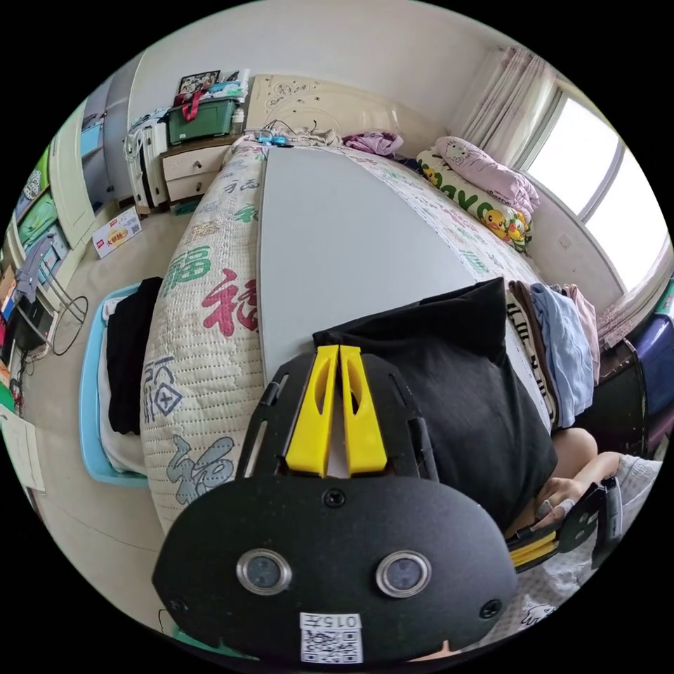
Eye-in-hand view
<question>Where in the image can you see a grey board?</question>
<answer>(337, 231)</answer>
